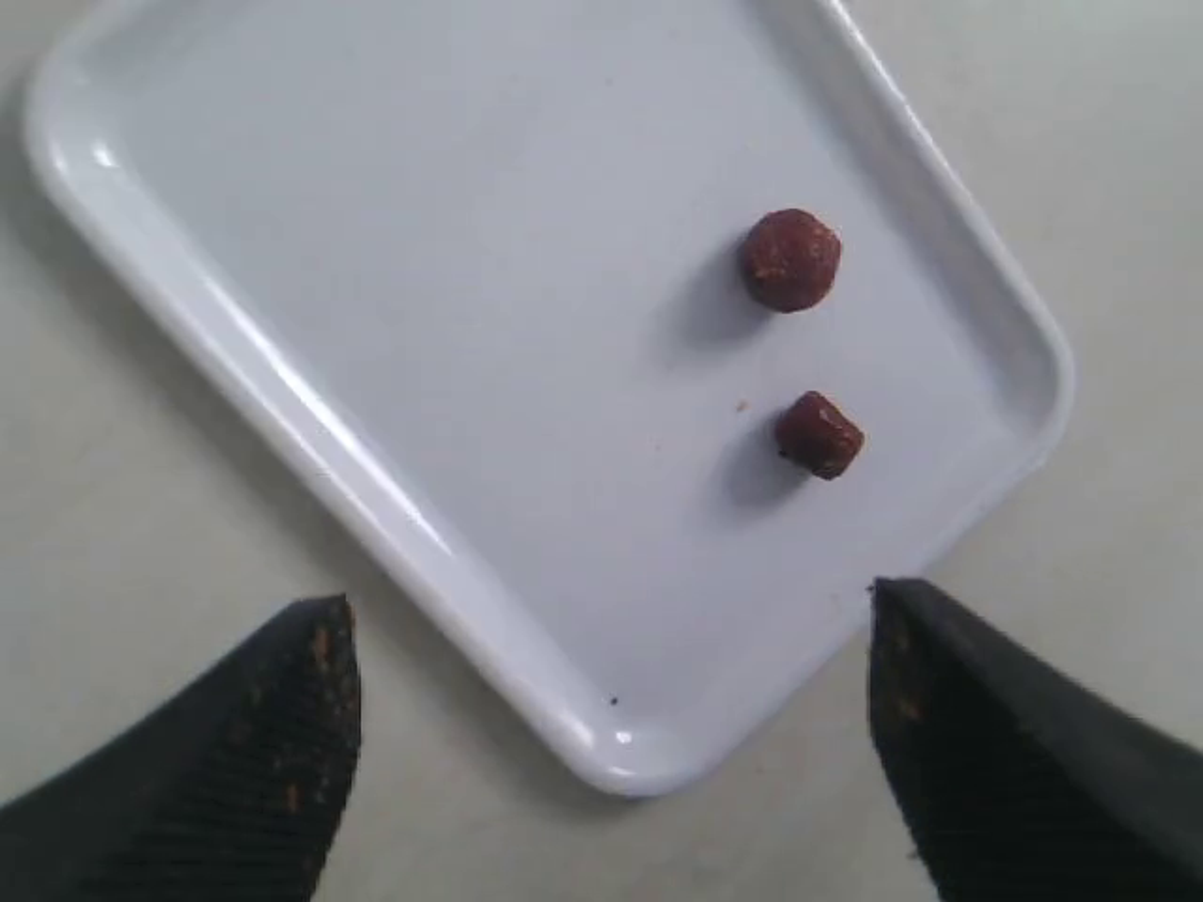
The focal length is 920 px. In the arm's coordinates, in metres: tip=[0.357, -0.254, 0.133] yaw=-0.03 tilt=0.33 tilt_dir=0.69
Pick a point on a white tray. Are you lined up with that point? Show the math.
White tray: at (437, 233)
Going straight down, the gripper lands at: (476, 449)
Offset right in the picture ≈ -0.009 m
Offset up in the picture ≈ 0.060 m
Picture right, in the arm's axes = (cos(yaw), sin(yaw)) = (cos(-0.03), sin(-0.03)) = (1.000, -0.030)
Picture up, in the arm's axes = (-sin(yaw), cos(yaw)) = (0.030, 1.000)
Move = offset right · picture right + offset up · picture up = -0.009 · (1.000, -0.030) + 0.060 · (0.030, 1.000) = (-0.007, 0.060) m
Goal = tip + move = (0.357, -0.254) + (-0.007, 0.060) = (0.350, -0.194) m
Length of the move = √((-0.007)² + 0.060²) = 0.060 m
Lined up (within 0.02 m)? 0.060 ≥ 0.02, so no
